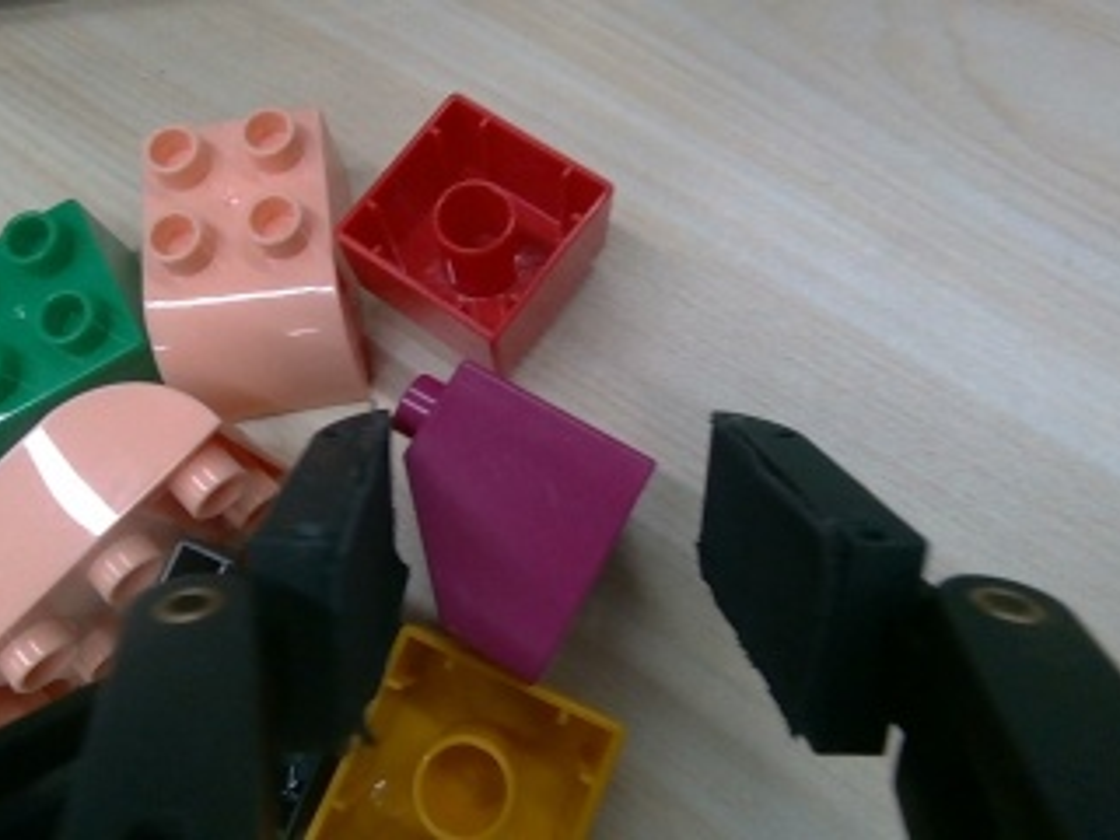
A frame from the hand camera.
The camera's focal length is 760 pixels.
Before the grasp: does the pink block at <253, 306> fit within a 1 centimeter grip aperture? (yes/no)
no
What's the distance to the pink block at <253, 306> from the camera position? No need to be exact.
12 centimeters
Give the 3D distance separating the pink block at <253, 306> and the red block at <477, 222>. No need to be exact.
4 centimeters
